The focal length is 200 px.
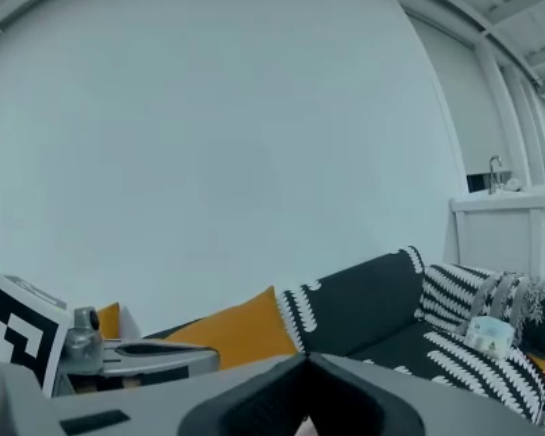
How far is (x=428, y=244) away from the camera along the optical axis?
2.536 feet

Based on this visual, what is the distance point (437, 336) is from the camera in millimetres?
455

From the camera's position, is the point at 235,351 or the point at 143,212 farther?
the point at 143,212

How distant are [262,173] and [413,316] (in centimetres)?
77.7

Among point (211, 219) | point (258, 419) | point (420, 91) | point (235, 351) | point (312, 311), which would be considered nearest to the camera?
point (258, 419)

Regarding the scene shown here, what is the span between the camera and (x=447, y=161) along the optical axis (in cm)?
83.5

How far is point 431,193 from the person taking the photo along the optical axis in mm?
799

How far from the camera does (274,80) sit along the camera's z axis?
73.1cm

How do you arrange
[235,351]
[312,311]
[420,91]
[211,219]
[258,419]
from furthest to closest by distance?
[420,91]
[211,219]
[312,311]
[235,351]
[258,419]

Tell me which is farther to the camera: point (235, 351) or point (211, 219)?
point (211, 219)

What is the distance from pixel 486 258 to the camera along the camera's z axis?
640 millimetres

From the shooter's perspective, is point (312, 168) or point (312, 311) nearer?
point (312, 311)

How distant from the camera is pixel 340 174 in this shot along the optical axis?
2.411 ft

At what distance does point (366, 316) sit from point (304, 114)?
0.766 metres

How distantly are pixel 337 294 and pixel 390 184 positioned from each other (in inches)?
19.96

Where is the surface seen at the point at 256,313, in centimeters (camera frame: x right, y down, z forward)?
(-4.9, 25.9, 52.8)

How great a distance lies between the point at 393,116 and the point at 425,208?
1.466 ft

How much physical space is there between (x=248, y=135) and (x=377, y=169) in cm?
50.3

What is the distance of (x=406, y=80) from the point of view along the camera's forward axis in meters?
0.837

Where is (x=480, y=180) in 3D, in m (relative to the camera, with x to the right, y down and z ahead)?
(1.594, -0.383, 1.128)

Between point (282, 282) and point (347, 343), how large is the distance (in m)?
0.309

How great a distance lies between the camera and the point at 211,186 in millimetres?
672

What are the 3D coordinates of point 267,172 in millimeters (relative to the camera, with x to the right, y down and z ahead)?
(-17, -153, 699)
